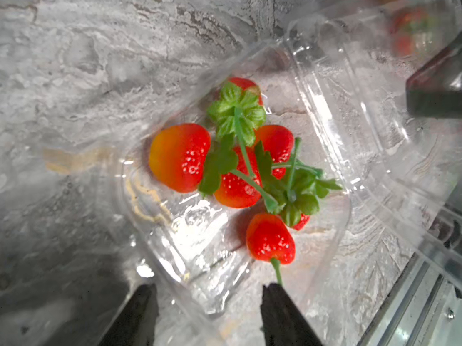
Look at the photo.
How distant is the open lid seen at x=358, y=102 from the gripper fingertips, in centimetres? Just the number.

20.0

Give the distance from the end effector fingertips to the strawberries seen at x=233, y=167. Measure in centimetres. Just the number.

4.8

